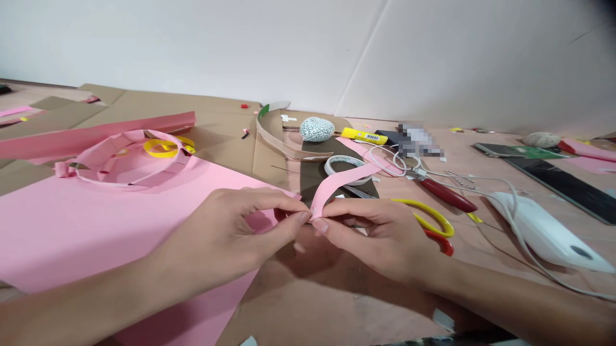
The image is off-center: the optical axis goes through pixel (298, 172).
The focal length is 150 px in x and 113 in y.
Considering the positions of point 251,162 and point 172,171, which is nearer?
point 172,171

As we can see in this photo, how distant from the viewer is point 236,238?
0.350ft

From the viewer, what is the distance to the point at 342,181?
187mm

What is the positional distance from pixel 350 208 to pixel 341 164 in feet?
0.66

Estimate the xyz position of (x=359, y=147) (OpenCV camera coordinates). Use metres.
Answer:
(0.151, -0.081, 0.376)

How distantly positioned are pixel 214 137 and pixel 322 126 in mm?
221

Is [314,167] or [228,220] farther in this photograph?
[314,167]

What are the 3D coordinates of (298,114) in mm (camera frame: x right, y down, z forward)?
(2, -230, 454)

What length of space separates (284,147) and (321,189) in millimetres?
152

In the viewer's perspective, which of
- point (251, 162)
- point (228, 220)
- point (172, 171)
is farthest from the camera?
point (251, 162)

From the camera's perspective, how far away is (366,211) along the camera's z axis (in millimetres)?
135

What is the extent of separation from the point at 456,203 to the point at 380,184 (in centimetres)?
13.6

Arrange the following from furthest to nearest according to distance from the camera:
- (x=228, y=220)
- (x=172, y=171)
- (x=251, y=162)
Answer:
(x=251, y=162) > (x=172, y=171) > (x=228, y=220)

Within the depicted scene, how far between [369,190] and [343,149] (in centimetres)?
14.8

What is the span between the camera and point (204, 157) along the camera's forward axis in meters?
0.26

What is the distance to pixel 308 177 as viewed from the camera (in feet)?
0.91

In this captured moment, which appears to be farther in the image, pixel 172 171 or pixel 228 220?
pixel 172 171

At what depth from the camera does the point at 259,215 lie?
0.20m

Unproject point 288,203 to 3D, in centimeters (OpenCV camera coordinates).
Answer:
(-0.9, 3.8, 13.7)

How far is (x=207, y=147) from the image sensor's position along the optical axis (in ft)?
0.91

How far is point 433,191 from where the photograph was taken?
29.6cm

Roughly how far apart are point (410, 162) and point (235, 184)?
39.4 centimetres

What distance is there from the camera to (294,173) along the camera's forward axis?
279 millimetres
